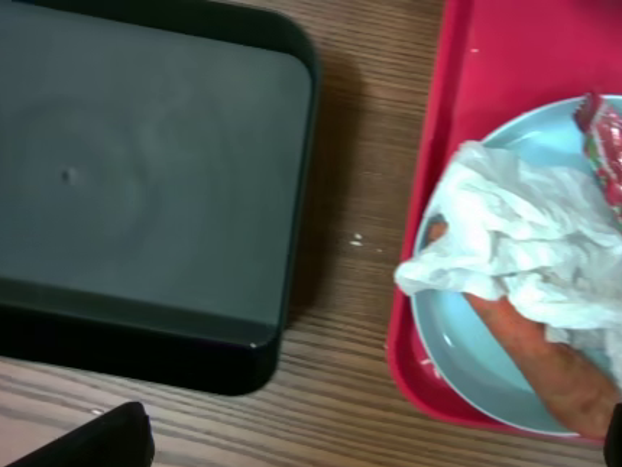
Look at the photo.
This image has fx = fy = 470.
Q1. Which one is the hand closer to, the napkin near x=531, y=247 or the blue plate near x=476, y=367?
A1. the napkin

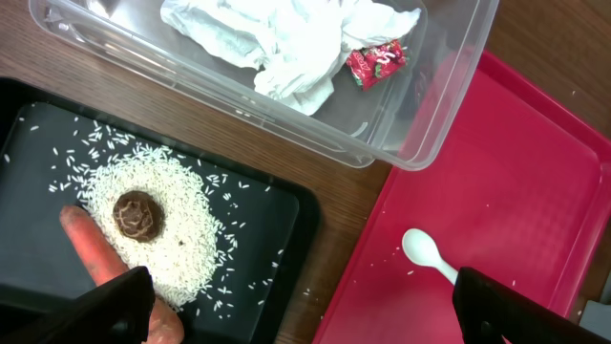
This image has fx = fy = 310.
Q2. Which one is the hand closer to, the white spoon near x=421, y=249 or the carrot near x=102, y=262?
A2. the carrot

